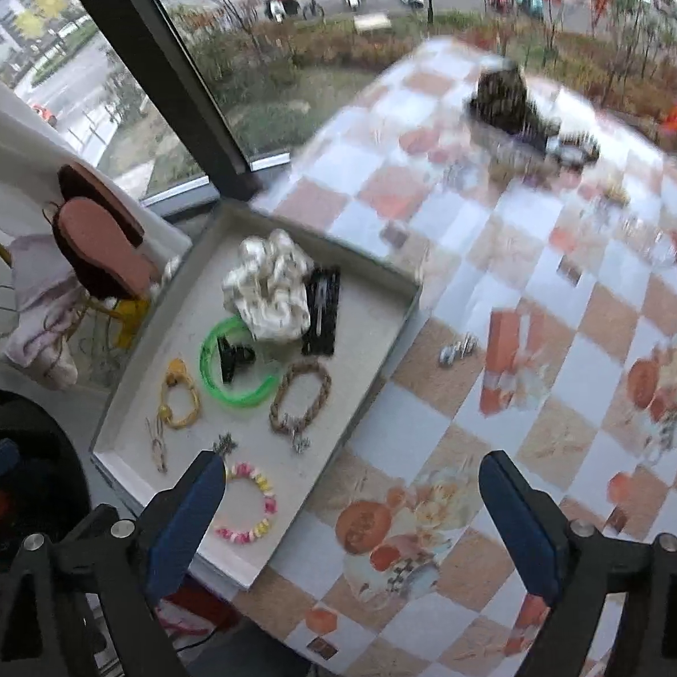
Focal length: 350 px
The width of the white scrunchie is 68 mm.
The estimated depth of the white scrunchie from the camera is 284 mm.
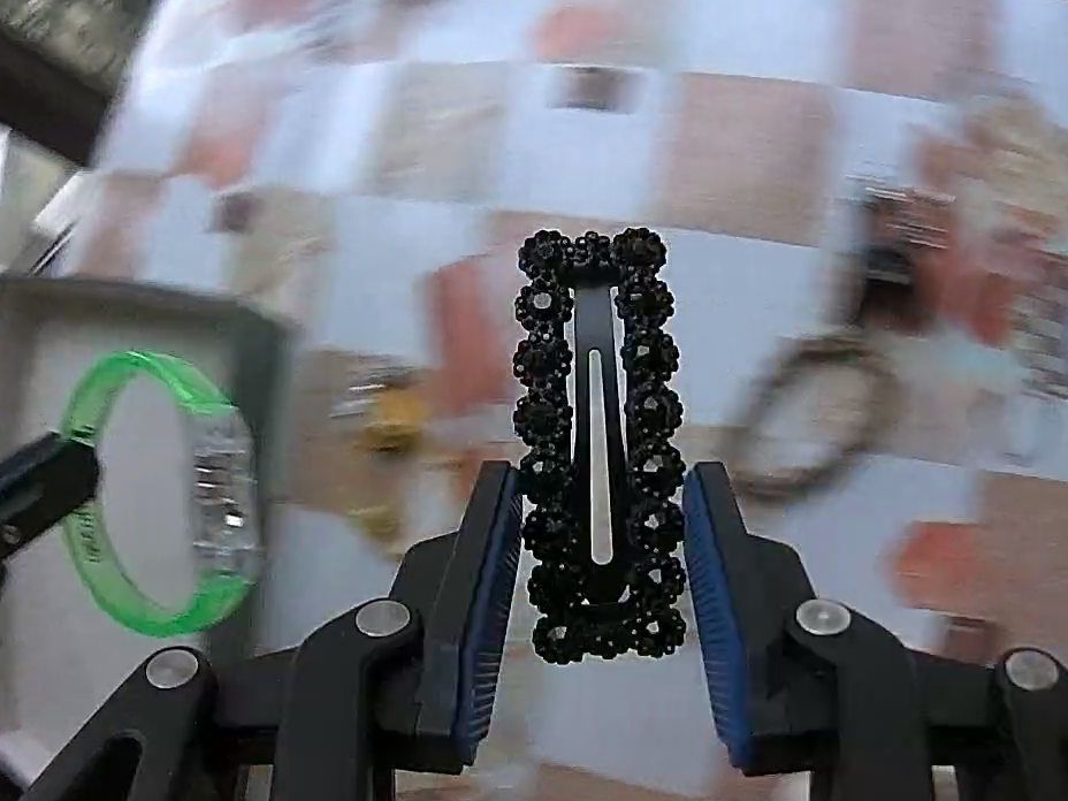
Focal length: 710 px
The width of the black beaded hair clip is 26 mm.
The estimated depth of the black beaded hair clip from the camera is 121 mm.
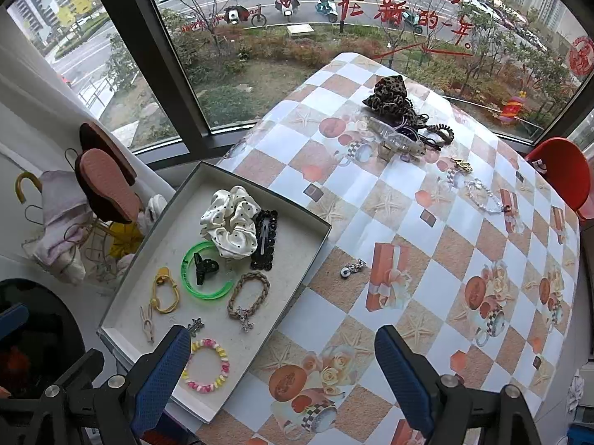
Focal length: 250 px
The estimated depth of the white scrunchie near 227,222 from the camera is 320 mm.
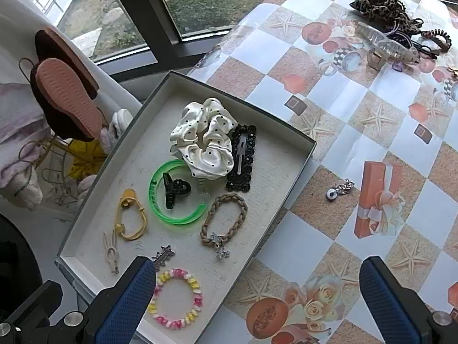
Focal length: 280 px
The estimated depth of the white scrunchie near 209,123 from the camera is 318 mm.
